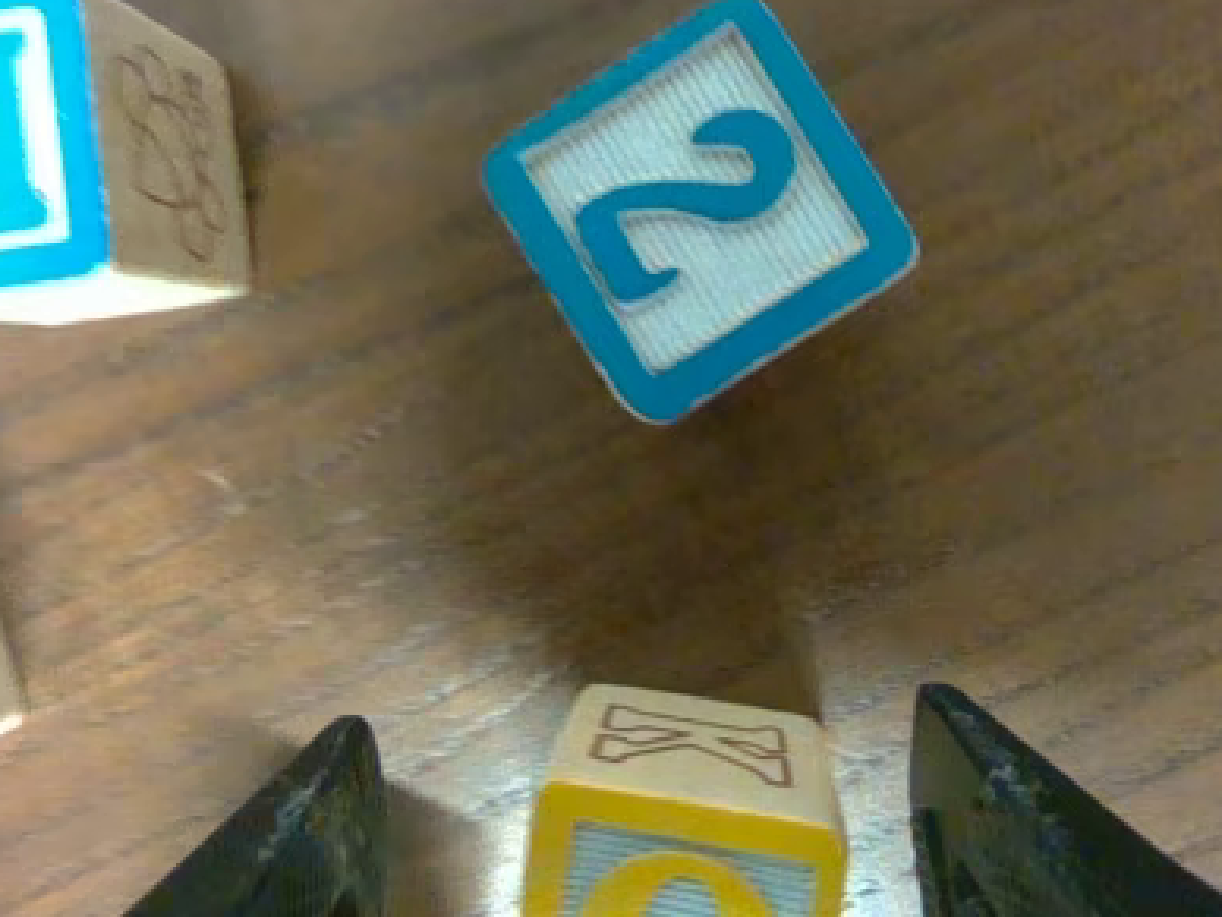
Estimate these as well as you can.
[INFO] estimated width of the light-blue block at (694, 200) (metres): 0.030
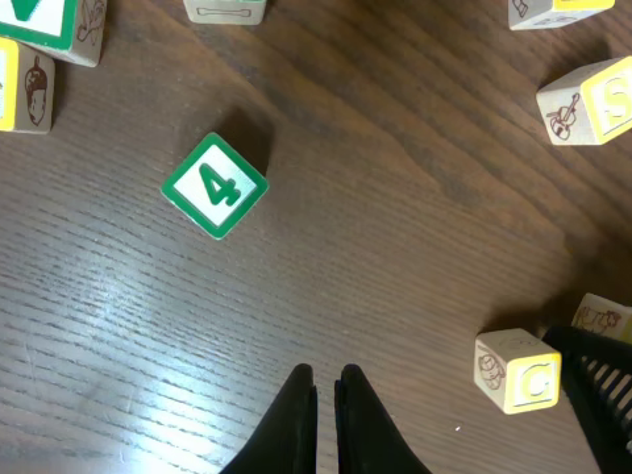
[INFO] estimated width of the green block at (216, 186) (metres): 0.029
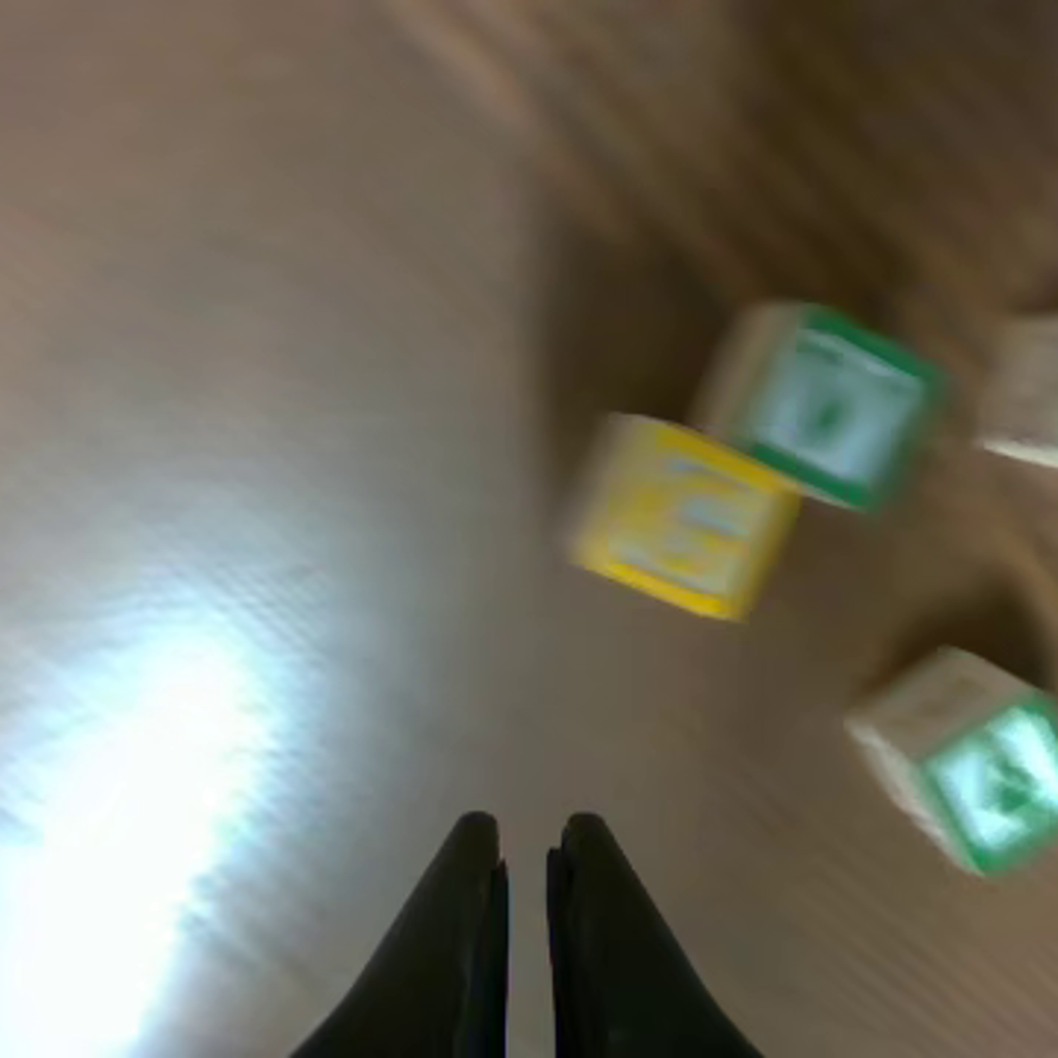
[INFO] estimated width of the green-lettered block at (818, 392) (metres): 0.041
